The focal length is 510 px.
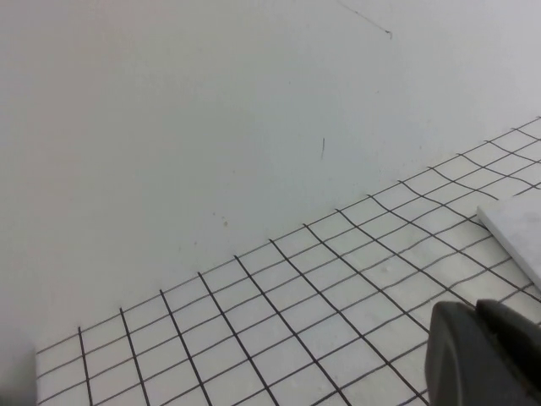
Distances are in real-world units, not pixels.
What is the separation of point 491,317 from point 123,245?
510mm

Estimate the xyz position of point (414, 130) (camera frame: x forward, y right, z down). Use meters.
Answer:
(0.656, 0.188, -0.101)

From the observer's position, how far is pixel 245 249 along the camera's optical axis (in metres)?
0.641

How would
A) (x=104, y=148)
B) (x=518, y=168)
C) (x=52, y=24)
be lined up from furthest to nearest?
(x=518, y=168) → (x=104, y=148) → (x=52, y=24)

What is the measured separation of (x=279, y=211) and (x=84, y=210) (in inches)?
9.01

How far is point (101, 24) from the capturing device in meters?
0.451

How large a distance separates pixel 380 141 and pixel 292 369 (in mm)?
313

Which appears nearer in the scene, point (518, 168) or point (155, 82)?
point (155, 82)

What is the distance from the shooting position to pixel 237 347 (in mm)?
513

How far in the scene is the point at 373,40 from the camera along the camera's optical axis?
57.1 cm

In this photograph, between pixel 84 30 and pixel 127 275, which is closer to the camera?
pixel 84 30

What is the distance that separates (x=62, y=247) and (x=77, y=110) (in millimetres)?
149

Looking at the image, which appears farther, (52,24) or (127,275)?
(127,275)

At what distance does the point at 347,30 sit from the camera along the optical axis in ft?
1.813

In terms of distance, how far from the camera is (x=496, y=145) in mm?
741

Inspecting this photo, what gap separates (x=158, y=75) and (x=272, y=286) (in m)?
0.260

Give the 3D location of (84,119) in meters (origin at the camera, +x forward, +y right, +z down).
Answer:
(0.484, -0.172, -0.085)

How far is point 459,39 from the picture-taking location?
2.028 feet

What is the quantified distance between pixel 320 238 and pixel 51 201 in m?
0.314

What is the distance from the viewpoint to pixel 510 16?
0.634m

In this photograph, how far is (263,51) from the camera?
1.721 feet

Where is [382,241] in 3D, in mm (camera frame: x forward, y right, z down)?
(611, 138, 38)

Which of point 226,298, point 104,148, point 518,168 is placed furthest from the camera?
point 518,168
